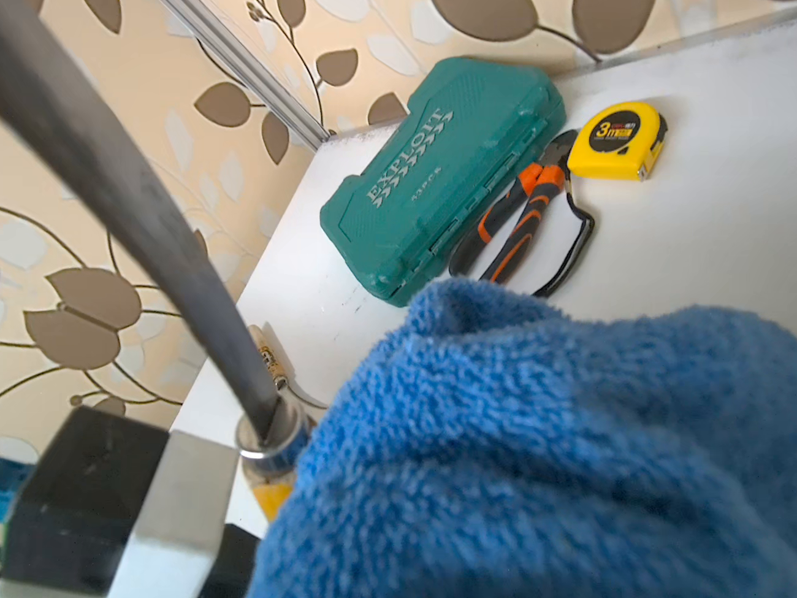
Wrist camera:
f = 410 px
Prompt: Which side of the image centre is crowded by the yellow tape measure, left or right?
A) left B) right
Response: B) right

Prompt: Does the yellow tape measure come after or before the image centre in a left-to-right scan?
A) after B) before
Response: A) after

